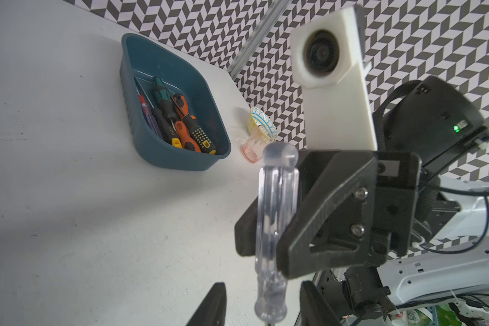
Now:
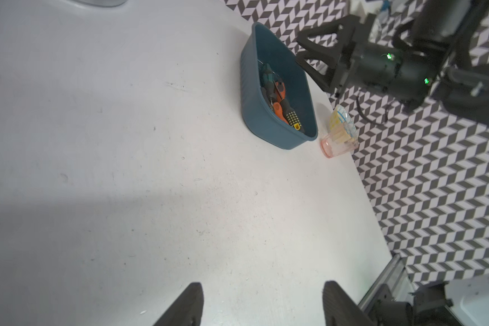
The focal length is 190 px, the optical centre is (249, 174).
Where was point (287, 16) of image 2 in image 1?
[176, 19]
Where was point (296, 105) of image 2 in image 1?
[205, 117]
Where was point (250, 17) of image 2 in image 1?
[129, 22]
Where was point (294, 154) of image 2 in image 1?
[212, 171]
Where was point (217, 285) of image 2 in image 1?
out of view
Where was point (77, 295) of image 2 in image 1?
out of view
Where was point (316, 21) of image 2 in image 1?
[211, 22]
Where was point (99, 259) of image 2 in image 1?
out of view
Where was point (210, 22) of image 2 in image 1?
[69, 35]
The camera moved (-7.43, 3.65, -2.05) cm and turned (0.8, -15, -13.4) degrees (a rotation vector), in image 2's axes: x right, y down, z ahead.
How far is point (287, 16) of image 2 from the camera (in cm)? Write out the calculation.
In image 1: (176, 19)
Lens distortion: small, but non-square pixels can throw off triangulation
Estimated depth ≈ 56.8 cm
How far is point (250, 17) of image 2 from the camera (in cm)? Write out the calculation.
In image 1: (129, 22)
Lens distortion: small, but non-square pixels can throw off triangulation
Estimated depth ≈ 53.4 cm
